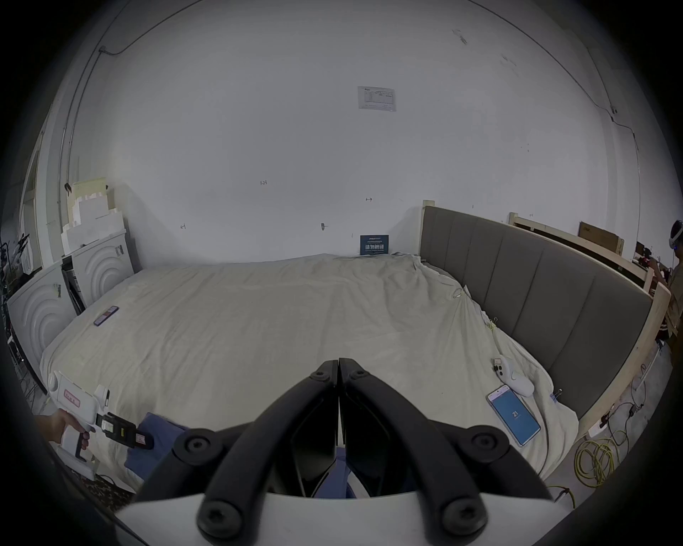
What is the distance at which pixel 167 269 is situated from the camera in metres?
1.063

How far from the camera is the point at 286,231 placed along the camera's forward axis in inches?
46.26

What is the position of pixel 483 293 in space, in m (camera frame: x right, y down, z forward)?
(0.475, 0.065, 0.570)

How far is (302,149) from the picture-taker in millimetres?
996

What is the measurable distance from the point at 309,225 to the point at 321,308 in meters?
0.663

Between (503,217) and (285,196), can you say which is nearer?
(285,196)

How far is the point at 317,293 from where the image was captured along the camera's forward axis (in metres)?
0.752

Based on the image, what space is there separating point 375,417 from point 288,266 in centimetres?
104.3

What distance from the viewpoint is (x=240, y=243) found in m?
1.178

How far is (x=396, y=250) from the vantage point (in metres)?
1.261

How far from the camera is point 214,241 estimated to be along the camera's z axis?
115.9 centimetres

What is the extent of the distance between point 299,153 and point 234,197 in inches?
18.62

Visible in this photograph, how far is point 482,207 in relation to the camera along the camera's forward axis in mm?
1166

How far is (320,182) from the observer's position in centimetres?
108.0

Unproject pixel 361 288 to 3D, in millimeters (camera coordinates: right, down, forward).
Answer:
(76, 58, 773)

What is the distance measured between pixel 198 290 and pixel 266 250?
51.7 cm

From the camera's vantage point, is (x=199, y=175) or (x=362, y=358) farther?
(x=199, y=175)

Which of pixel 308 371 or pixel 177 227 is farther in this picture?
pixel 177 227

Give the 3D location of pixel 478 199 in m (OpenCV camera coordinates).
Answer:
(0.957, -0.521, 1.146)

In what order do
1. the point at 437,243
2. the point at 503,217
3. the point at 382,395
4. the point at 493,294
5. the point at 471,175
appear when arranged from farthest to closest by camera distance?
the point at 503,217
the point at 471,175
the point at 437,243
the point at 493,294
the point at 382,395

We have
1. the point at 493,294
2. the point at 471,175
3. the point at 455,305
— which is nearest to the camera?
the point at 493,294

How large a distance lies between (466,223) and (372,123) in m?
0.792

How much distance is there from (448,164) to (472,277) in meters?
0.853
